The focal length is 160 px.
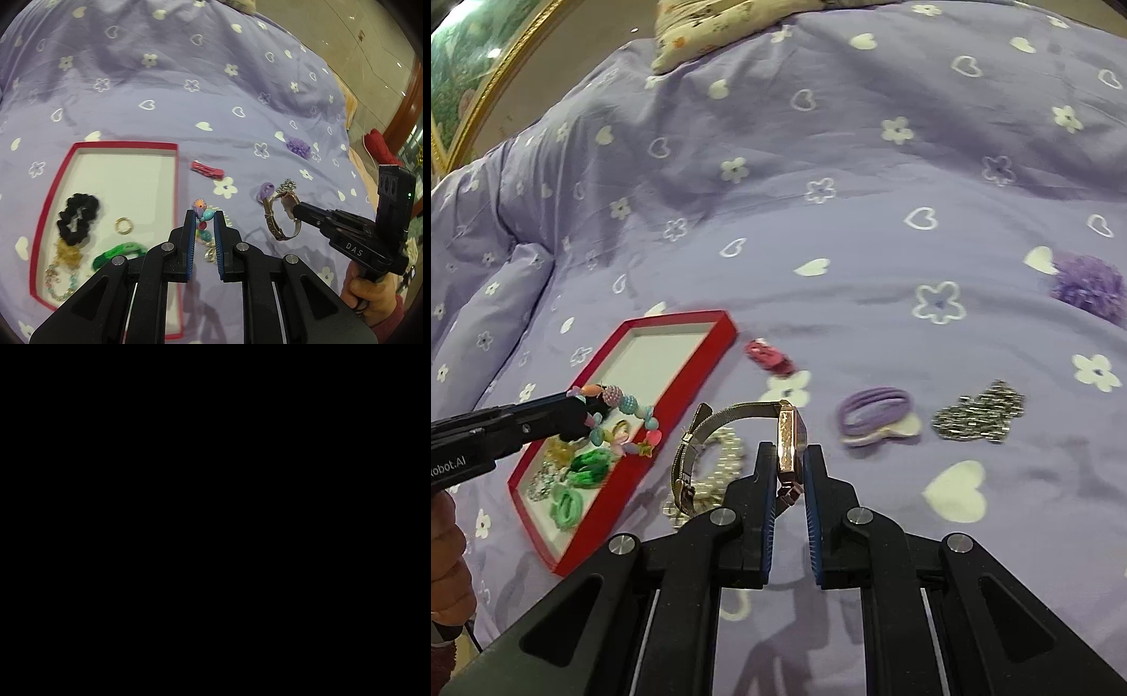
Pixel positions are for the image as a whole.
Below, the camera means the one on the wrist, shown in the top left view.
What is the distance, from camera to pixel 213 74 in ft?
1.369

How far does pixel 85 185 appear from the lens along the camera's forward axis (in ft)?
0.720

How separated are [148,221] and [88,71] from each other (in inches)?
15.69

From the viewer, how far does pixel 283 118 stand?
0.502 metres

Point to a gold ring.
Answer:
(124,225)

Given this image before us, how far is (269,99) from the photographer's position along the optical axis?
1.556ft

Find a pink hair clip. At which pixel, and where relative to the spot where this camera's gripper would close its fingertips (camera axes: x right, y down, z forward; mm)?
(208, 169), offset (7, -43, 154)

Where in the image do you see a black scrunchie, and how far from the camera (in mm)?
(78,217), 172 mm

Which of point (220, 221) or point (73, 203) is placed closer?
point (220, 221)

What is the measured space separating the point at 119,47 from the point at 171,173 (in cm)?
35.6

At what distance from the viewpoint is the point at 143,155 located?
0.281 meters

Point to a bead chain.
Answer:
[59,280]

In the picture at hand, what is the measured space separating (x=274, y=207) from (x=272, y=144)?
0.171 meters

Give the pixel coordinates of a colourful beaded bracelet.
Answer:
[204, 224]

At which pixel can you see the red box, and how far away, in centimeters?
(175, 169), 25.4 centimeters

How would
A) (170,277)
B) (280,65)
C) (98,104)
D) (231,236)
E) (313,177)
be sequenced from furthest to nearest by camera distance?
(280,65), (313,177), (98,104), (231,236), (170,277)

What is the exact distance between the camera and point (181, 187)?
258mm

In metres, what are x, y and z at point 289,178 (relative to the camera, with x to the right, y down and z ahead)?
(0.190, 0.010, 0.328)

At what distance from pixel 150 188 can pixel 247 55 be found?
0.467m

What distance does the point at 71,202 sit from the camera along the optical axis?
17.9cm

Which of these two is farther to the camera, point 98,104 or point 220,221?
point 98,104

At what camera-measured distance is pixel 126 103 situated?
12.78 inches

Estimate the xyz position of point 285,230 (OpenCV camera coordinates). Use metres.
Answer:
(0.143, 0.099, 0.248)
